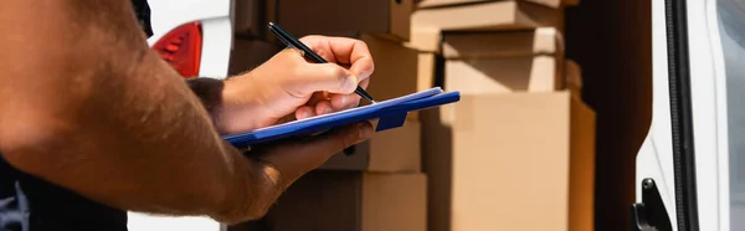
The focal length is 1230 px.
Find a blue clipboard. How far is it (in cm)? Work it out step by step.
Pixel: (349, 117)
Endpoints: (225, 139), (458, 95)
Apparent size = √((458 - 225)² + (139 - 95)²) = 237 px
Actual size ≈ 25.5 cm
Depth = focal length · actual size / apparent size = 1230 · 25.5 / 237 = 132.3 cm
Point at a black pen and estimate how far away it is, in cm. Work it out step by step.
Pixel: (308, 52)
Endpoints: (270, 24), (374, 101)
Apparent size = √((374 - 270)² + (101 - 24)²) = 129 px
Actual size ≈ 15.1 cm
Depth = focal length · actual size / apparent size = 1230 · 15.1 / 129 = 144.0 cm
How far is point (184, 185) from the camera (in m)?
1.14
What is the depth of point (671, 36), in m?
1.51
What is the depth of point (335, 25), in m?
2.13
